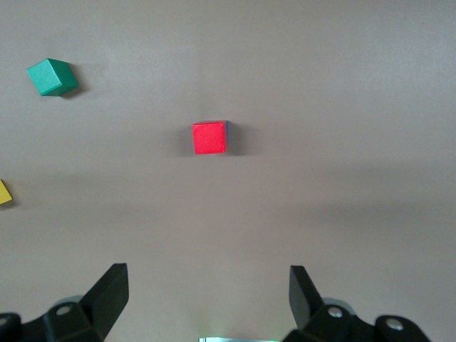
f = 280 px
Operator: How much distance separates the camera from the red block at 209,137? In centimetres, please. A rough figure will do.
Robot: 45 cm.
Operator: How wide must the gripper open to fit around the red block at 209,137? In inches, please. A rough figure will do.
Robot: Looks like 2 in.
